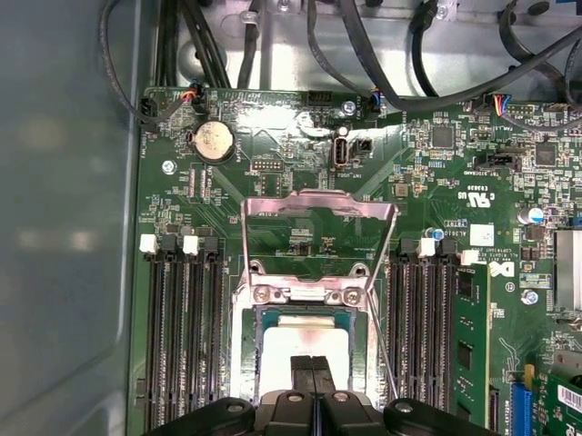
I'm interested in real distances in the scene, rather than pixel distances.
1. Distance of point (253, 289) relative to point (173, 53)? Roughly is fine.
6 inches
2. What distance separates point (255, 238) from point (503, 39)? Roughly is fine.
7 inches
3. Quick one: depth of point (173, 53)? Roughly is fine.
8 inches
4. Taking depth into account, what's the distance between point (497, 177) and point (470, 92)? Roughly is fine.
2 inches
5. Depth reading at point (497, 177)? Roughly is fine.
8 inches
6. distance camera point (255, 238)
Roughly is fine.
7 inches
